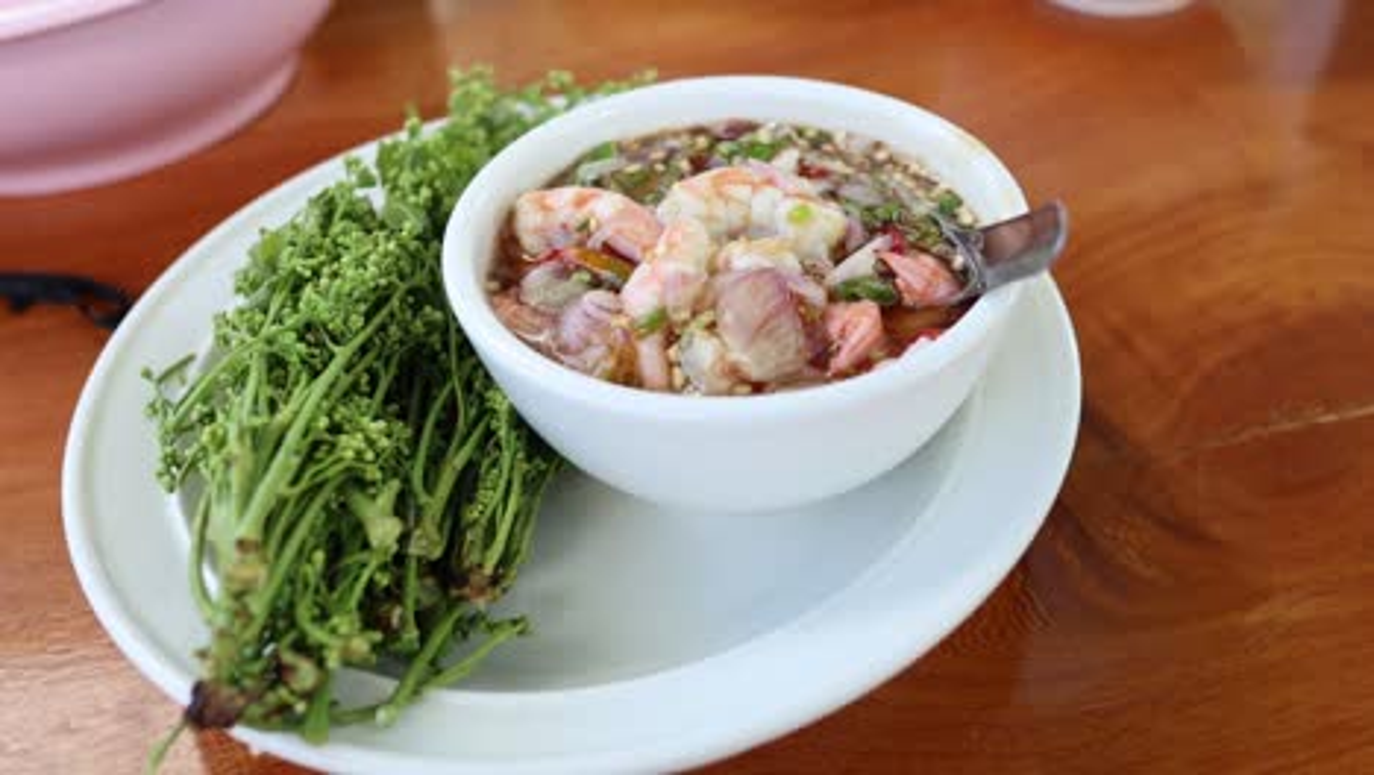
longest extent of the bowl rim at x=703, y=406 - 12.6 cm
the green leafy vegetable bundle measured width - 8.9 cm
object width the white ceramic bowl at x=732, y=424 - 12.1 cm
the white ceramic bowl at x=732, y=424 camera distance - 40.5 cm
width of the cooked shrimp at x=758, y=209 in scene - 1.7 cm
